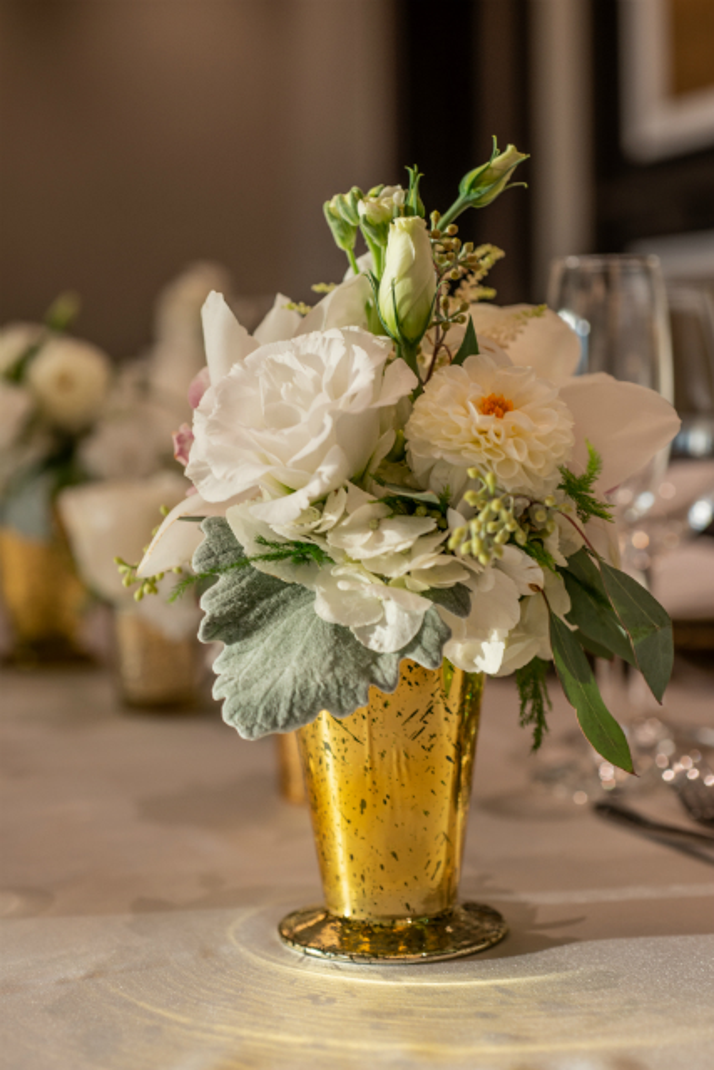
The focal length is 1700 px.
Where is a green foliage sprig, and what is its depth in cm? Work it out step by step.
Position in the image: (271, 555)
Edges: (171, 592), (320, 547)
Apparent size = sqrt((320 - 171)^2 + (592 - 547)^2) = 156 px
Real size ≈ 5.8 cm
Distance = focal length * real size / apparent size = 1700 * 5.8 / 156 = 63.2 cm
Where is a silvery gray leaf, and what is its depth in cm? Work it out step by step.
Position in the image: (288, 647)
Edges: (201, 604), (392, 691)
Apparent size = sqrt((392 - 201)^2 + (691 - 604)^2) = 210 px
Real size ≈ 7.7 cm
Distance = focal length * real size / apparent size = 1700 * 7.7 / 210 = 62.3 cm
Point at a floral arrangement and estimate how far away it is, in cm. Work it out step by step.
Position in the image: (408, 482)
Edges: (343, 196), (539, 738)
Apparent size = sqrt((539 - 343)^2 + (738 - 196)^2) = 576 px
Real size ≈ 21.4 cm
Distance = focal length * real size / apparent size = 1700 * 21.4 / 576 = 63.2 cm
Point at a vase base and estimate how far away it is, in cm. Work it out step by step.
Position in the image: (393, 935)
Edges: (281, 938), (507, 932)
Apparent size = sqrt((507 - 281)^2 + (938 - 932)^2) = 226 px
Real size ≈ 9.0 cm
Distance = focal length * real size / apparent size = 1700 * 9.0 / 226 = 67.7 cm
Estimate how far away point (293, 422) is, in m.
0.625
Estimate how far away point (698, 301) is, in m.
0.948
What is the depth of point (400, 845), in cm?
68.2
